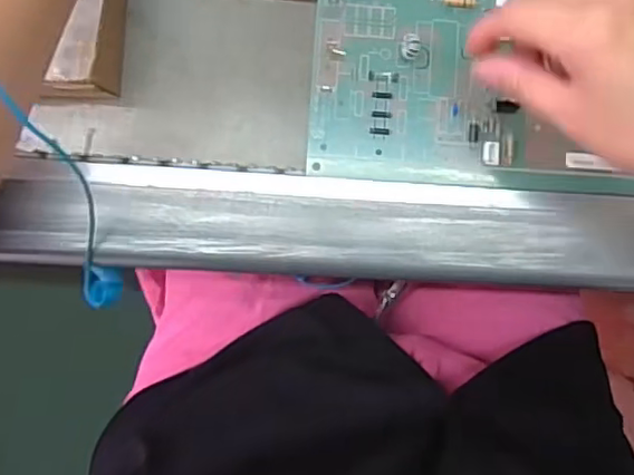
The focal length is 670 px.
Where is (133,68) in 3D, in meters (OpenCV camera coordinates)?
(-0.116, -0.113, 0.447)

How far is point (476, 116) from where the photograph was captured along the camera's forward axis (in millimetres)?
340

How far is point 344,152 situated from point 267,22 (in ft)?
0.50

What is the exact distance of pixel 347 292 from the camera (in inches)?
20.61

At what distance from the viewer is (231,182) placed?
34.1cm

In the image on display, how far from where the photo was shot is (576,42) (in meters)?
0.24

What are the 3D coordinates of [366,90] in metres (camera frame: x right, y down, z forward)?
(0.028, -0.078, 0.342)

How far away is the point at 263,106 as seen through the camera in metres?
0.44

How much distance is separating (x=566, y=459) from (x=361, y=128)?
19.5 cm

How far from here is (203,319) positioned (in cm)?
49.8

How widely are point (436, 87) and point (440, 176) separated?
1.87 inches

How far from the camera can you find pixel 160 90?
44.2 centimetres

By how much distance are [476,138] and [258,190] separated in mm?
115

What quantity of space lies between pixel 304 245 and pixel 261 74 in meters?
0.16

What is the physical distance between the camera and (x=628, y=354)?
677mm

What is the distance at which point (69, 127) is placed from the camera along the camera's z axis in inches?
17.63

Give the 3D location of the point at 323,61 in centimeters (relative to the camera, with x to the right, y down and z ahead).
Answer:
(0.5, -9.3, 34.1)
